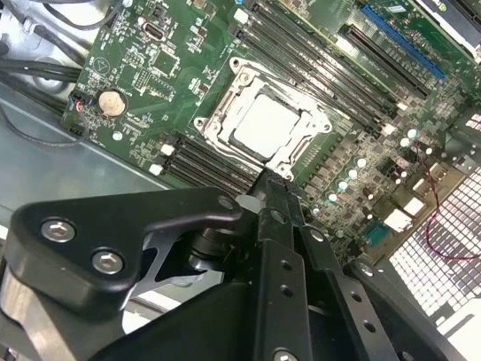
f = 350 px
width of the cpu?
A. 4.2 cm B. 2.2 cm
=> A
